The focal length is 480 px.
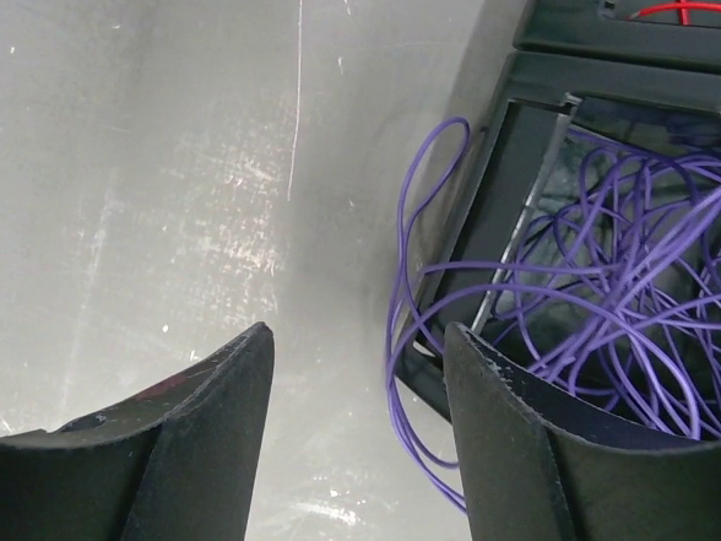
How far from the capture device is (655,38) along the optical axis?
0.119 meters

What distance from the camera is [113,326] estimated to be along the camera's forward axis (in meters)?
0.206

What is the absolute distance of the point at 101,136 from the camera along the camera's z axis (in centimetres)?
18.4

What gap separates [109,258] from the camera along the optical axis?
0.648ft

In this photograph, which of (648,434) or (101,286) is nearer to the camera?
(648,434)

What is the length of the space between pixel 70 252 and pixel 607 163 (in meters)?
0.219

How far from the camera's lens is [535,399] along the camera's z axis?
88 mm

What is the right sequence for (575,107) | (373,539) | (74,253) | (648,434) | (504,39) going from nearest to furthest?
(648,434), (575,107), (504,39), (74,253), (373,539)

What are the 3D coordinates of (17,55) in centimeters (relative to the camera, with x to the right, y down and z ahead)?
(-12.5, -7.8, 17.5)

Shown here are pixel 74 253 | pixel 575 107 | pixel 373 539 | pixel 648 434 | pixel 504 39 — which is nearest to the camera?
pixel 648 434

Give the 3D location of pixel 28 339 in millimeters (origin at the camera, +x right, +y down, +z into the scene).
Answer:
(-142, 29, 207)

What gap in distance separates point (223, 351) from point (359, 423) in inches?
4.79

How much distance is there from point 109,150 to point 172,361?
0.298 ft

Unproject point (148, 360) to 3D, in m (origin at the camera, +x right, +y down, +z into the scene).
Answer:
(-0.092, 0.039, 0.211)

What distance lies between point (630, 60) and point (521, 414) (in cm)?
10.1

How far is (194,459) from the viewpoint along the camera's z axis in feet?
0.264

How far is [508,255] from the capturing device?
151mm

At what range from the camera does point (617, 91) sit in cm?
12.5

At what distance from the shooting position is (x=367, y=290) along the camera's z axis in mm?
204

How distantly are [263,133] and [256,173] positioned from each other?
1.6cm

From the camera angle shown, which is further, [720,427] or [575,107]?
[720,427]

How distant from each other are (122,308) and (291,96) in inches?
4.45

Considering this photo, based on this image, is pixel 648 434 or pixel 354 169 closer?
pixel 648 434
